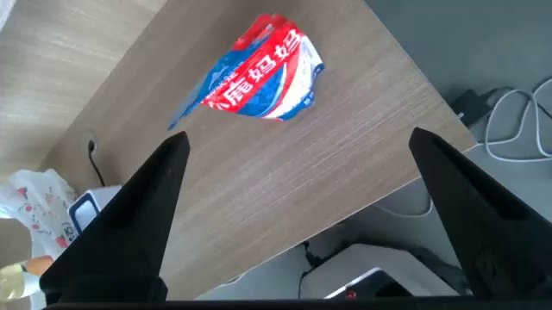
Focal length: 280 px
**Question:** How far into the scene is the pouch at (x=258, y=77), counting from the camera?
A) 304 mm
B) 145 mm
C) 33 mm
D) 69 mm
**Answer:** A

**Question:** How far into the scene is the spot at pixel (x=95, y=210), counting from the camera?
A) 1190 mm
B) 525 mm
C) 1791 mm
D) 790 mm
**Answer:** B

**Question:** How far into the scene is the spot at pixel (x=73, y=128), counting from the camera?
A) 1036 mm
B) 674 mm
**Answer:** B

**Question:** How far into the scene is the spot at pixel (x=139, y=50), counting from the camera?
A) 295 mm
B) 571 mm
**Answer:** B

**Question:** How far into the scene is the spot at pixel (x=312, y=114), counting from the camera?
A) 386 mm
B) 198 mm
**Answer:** A

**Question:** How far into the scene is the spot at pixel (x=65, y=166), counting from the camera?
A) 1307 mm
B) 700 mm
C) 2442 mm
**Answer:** B

